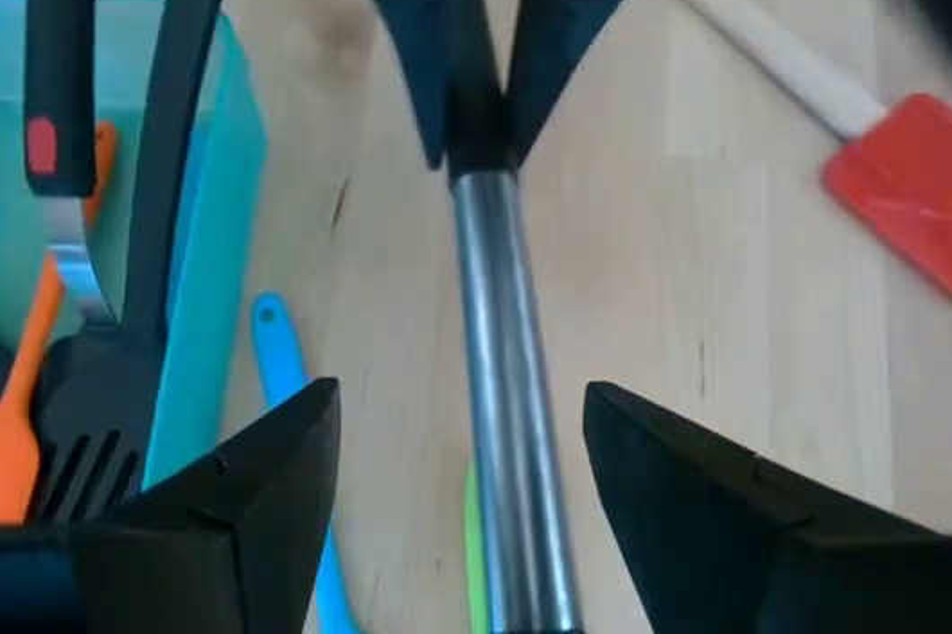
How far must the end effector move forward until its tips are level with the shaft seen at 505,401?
Estimated 1.6 centimeters.

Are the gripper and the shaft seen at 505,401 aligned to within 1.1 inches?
Yes.

